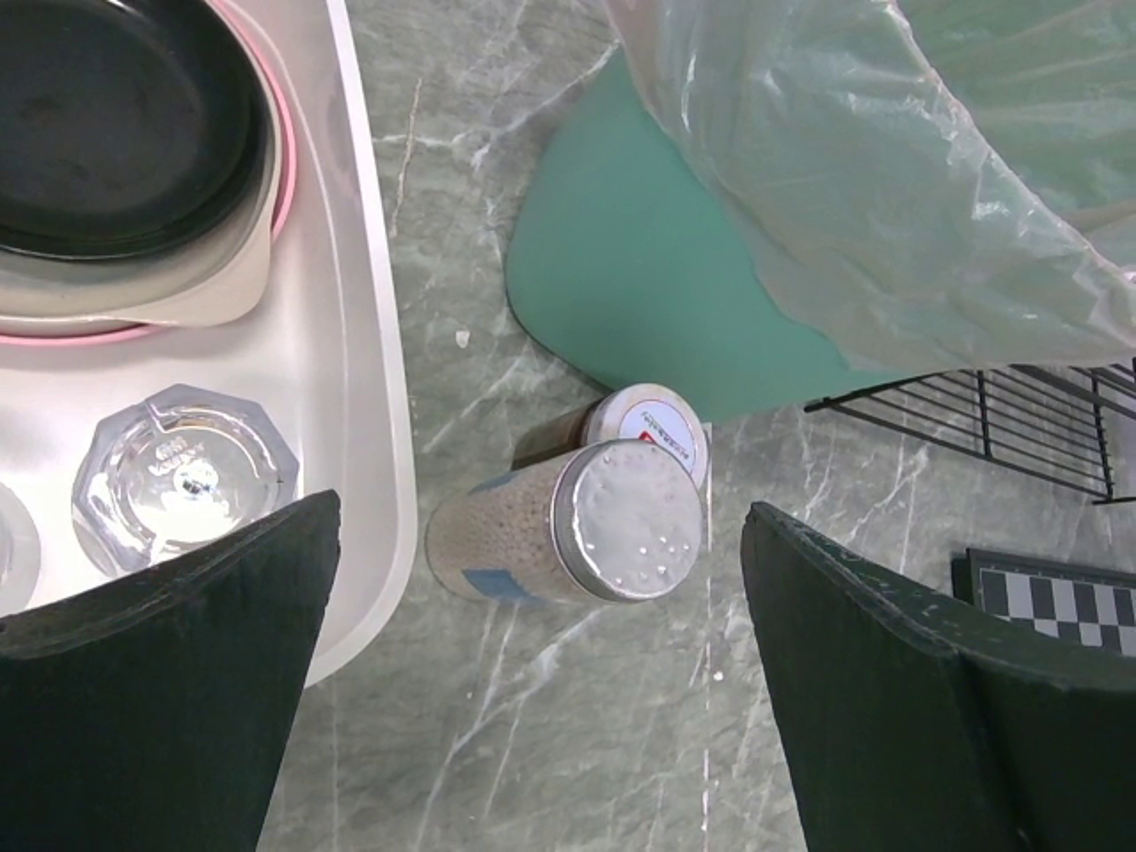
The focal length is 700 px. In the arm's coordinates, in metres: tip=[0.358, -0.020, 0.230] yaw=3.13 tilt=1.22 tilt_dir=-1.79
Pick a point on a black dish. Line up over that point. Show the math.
Black dish: at (132, 98)
Where the gripper would land: (363, 565)
Offset right in the image ≈ -0.112 m
Offset up in the image ≈ 0.193 m
Image right, in the arm's axes = (cos(yaw), sin(yaw)) = (cos(3.13), sin(3.13)) = (-1.000, 0.012)
Image up, in the arm's axes = (-sin(yaw), cos(yaw)) = (-0.012, -1.000)
Move = offset right * image right + offset up * image up = -0.112 * (-1.000, 0.012) + 0.193 * (-0.012, -1.000) = (0.110, -0.194) m
New position = tip + move = (0.358, -0.020) + (0.110, -0.194) = (0.468, -0.214) m
Distance to move = sqrt(0.110^2 + (-0.194)^2) = 0.223 m
Lined up before moving (within 0.02 m)? 0.223 >= 0.02, so no
